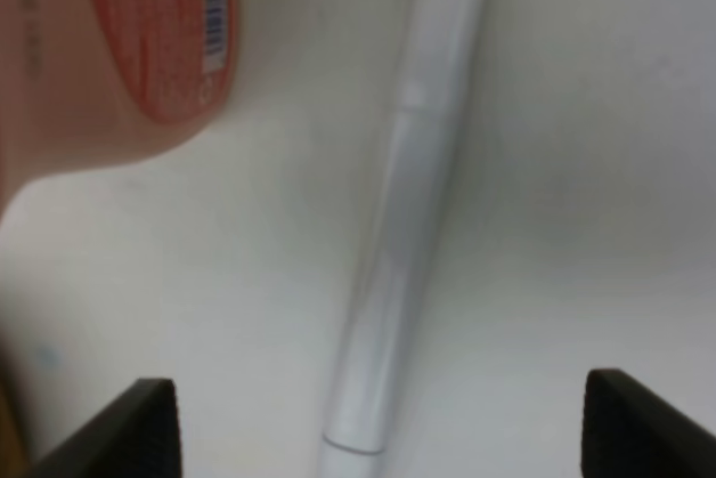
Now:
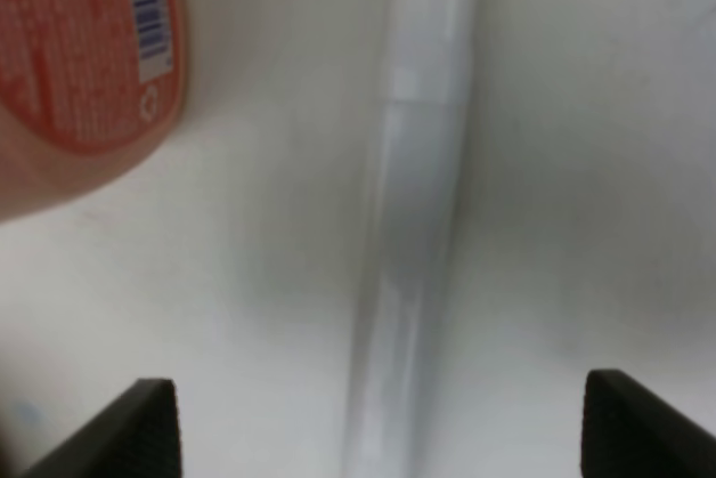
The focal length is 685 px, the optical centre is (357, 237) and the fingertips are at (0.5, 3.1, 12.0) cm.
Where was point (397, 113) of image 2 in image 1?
[404, 119]
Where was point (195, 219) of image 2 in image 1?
[222, 195]
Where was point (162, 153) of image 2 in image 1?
[204, 135]
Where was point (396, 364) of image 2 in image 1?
[381, 331]
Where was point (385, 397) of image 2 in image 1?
[369, 362]
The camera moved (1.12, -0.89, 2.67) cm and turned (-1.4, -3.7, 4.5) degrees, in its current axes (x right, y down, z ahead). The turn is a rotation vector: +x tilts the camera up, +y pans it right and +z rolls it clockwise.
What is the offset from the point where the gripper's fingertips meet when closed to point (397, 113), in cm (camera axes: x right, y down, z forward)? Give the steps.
Same point in image 1: (404, 119)
Lens distortion: small
Without the rotation = (404, 119) rotated by (1.4, 3.7, -4.5) degrees = (439, 96)
Parallax in x = 439 - 397 = 42 px
Pixels from centre = 439 - 357 = 82 px
Depth = (focal length * move right - pixels from centre * move ahead) / parallax = (685 * 1.12 - 82 * 2.67) / 42 = (767.2 - 218.94) / 42 = 548.26 / 42 = 13.1 cm
Right of the camera = (x - centre x) * depth / focal length = (397 - 357) * 13.1 / 685 = 0.8 cm
Down from the camera = (y - centre y) * depth / focal length = (113 - 237) * 13.1 / 685 = -2.4 cm
From the fingertips = (right, down, depth) - fingertips = (0.8, -2.4, 13.1) - (0.5, 3.1, 12.0) = (0.3, -5.5, 1.1) cm
Between the fingers? no
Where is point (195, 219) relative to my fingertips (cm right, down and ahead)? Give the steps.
Same point in image 1: (222, 195)
Lens distortion: small
Without the rotation = (222, 195) rotated by (1.4, 3.7, -4.5) degrees = (264, 188)
Parallax in x = 264 - 195 = 69 px
Pixels from centre = 264 - 357 = -93 px
Depth = (focal length * move right - pixels from centre * move ahead) / parallax = (685 * 1.12 - (-93) * 2.67) / 69 = (767.2 - (-248.31)) / 69 = 1015.51 / 69 = 14.7 cm
Right of the camera = (x - centre x) * depth / focal length = (195 - 357) * 14.7 / 685 = -3.5 cm
Down from the camera = (y - centre y) * depth / focal length = (219 - 237) * 14.7 / 685 = -0.4 cm
From the fingertips = (right, down, depth) - fingertips = (-3.5, -0.4, 14.7) - (0.5, 3.1, 12.0) = (-4.0, -3.5, 2.7) cm
Between the fingers? no
